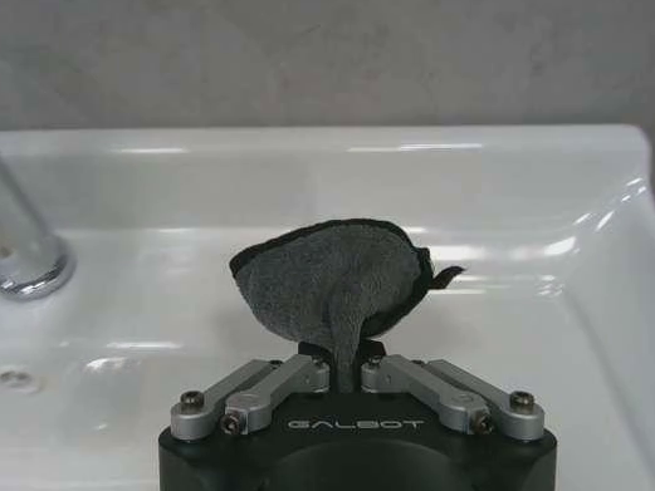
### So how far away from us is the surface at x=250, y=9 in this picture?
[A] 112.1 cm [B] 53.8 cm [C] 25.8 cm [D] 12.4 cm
C

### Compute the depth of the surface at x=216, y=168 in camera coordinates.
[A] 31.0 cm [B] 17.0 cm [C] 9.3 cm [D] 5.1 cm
A

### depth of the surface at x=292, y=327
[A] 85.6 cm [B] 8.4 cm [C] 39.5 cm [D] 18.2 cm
D

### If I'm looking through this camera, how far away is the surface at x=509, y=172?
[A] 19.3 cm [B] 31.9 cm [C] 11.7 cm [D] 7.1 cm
B

